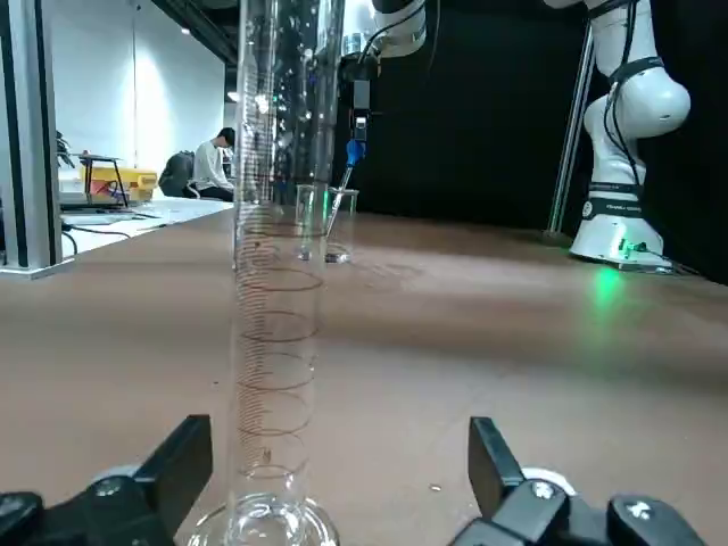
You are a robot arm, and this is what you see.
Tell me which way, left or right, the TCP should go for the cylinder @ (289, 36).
left
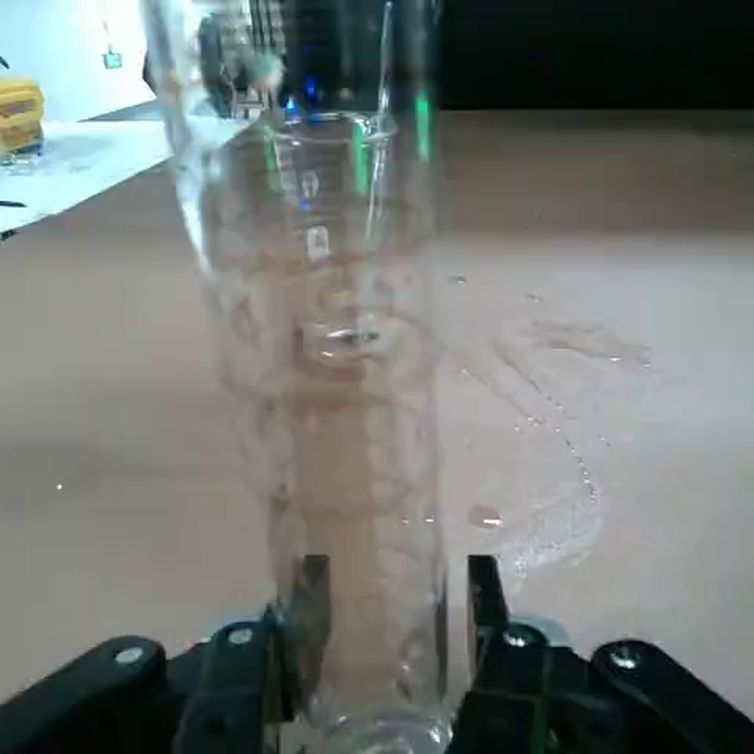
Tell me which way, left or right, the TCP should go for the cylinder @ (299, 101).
left
